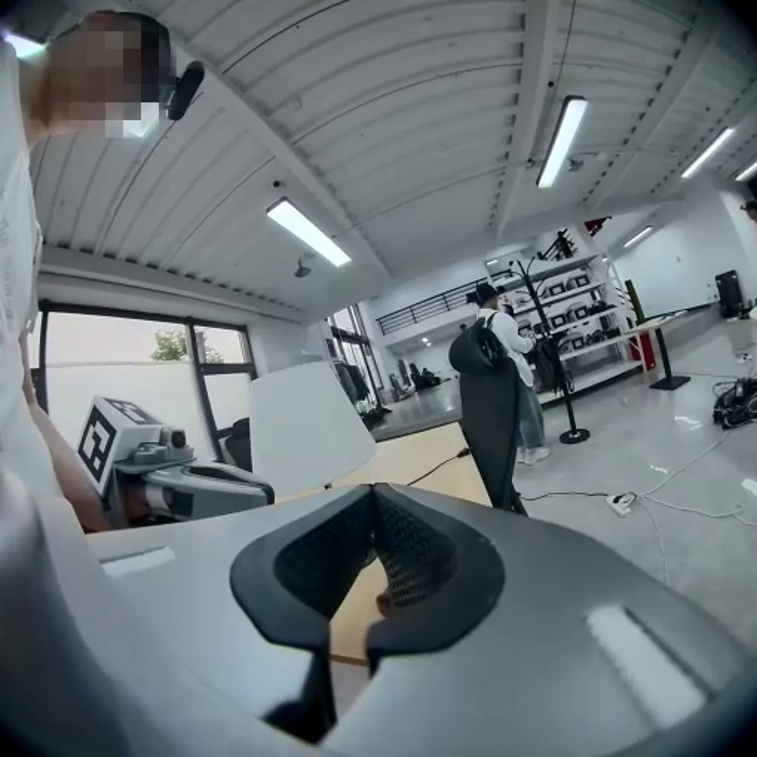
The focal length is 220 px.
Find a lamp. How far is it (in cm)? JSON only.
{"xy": [312, 440], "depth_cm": 29.0}
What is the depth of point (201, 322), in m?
2.50
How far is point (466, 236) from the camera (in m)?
3.15
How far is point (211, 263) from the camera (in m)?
2.03
